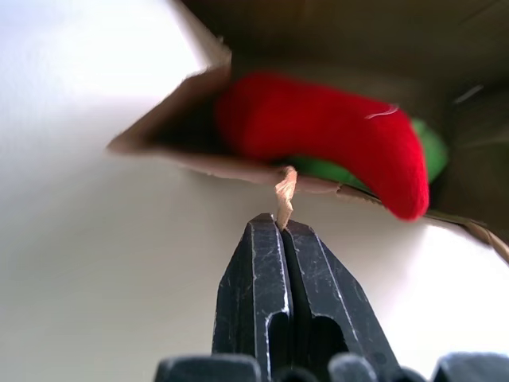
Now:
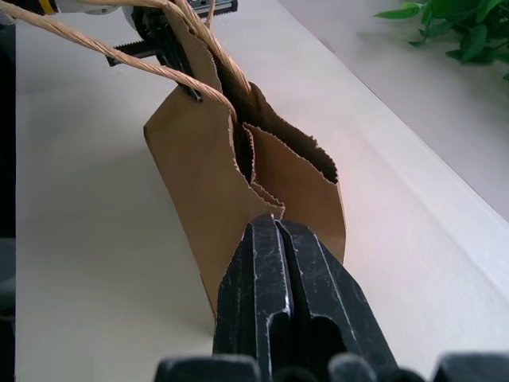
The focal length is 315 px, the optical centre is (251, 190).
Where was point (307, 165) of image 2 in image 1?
moved
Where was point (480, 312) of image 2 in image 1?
out of view
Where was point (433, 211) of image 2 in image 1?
[401, 274]
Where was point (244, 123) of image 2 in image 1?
moved
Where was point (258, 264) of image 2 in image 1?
on the gripper
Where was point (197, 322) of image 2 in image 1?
out of view
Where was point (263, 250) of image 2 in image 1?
on the gripper
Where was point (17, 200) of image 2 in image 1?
out of view
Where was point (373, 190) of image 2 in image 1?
hidden
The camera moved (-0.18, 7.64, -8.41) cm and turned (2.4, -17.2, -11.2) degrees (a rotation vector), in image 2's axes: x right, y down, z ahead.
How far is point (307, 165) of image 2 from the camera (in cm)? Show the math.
Same point in image 1: it moved, so can't triangulate
Depth by eye ≈ 12.0 cm
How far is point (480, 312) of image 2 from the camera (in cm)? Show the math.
Same point in image 1: out of view, so can't triangulate
Depth by eye ≈ 21.5 cm
